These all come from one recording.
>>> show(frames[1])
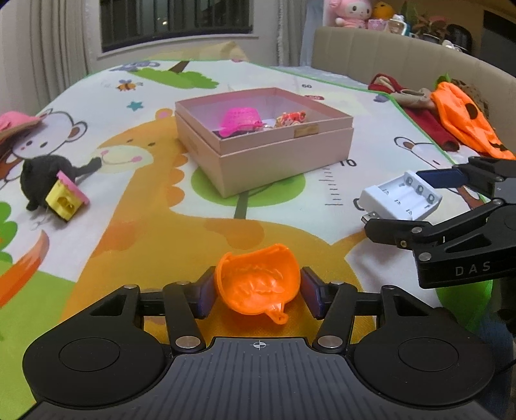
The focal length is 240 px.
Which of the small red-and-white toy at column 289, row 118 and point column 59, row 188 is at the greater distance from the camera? The small red-and-white toy at column 289, row 118
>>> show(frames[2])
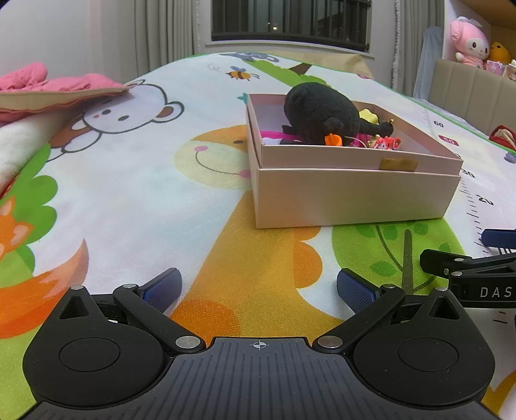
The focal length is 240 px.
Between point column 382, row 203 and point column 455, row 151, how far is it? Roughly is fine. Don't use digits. Three hundred ninety-nine millimetres
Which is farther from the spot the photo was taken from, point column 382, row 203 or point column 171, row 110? Point column 171, row 110
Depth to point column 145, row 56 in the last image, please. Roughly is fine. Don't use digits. One thousand four hundred ninety-two millimetres
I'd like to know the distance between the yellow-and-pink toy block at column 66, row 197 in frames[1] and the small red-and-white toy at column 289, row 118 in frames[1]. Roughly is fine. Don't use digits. Three hundred twenty-six millimetres
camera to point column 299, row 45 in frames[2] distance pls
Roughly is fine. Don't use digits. One thousand six hundred forty-nine millimetres
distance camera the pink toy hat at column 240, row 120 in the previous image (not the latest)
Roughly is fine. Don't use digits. Three hundred sixty-three millimetres
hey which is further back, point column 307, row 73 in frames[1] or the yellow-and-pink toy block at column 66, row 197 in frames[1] Point column 307, row 73 in frames[1]
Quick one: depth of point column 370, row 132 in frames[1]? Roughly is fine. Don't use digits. Four hundred thirty-two millimetres
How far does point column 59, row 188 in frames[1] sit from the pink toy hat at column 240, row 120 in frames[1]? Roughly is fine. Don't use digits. Two hundred eighty millimetres
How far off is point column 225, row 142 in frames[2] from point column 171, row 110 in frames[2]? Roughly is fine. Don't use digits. One hundred fifty millimetres
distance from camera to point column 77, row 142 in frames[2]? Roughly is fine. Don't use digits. Two hundred seventy-five millimetres
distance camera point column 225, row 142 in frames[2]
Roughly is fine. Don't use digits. Three hundred seventeen millimetres
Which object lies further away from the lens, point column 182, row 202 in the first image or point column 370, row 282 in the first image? Point column 182, row 202 in the first image
